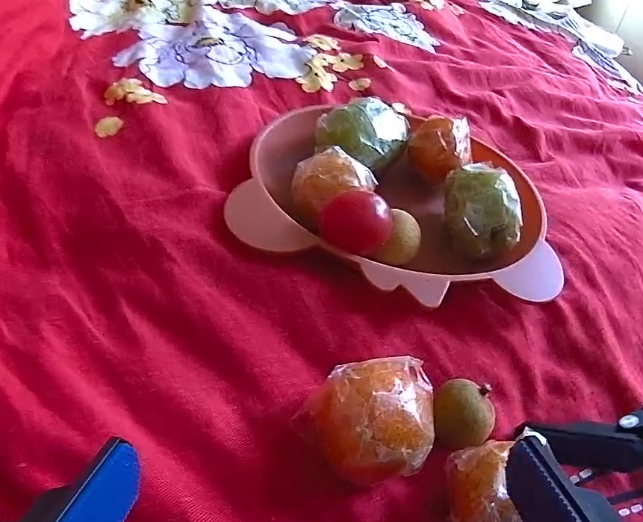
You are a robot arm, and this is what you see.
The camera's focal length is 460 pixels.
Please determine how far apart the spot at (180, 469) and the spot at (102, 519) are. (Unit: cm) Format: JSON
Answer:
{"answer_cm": 5.0}
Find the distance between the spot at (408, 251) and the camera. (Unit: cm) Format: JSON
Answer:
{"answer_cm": 20.7}
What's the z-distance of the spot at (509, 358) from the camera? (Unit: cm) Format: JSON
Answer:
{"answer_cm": 18.7}
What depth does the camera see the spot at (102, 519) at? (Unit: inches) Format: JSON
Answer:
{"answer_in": 3.2}
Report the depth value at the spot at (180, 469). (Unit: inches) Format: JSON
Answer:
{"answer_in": 5.2}
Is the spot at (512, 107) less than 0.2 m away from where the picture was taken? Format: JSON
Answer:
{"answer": false}
